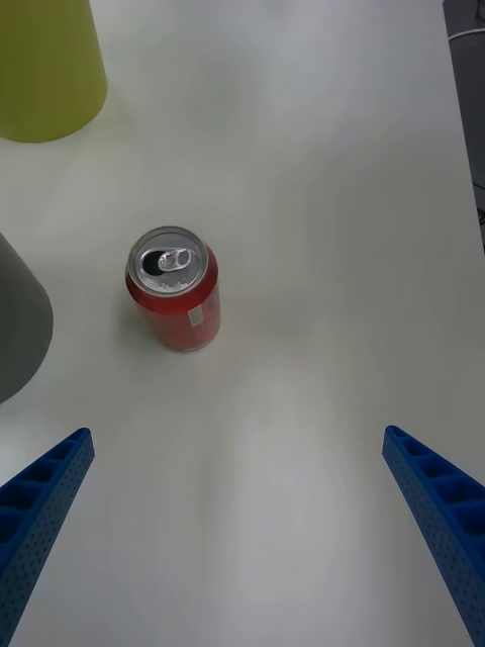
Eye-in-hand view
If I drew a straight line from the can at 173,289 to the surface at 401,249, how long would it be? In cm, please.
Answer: 27.5 cm
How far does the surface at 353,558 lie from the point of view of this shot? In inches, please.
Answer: 12.8 in
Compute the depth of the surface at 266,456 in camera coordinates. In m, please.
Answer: 0.349 m
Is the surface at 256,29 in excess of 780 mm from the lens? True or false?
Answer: False
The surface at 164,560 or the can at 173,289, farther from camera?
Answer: The surface at 164,560
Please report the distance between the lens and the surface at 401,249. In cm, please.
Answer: 42.4 cm
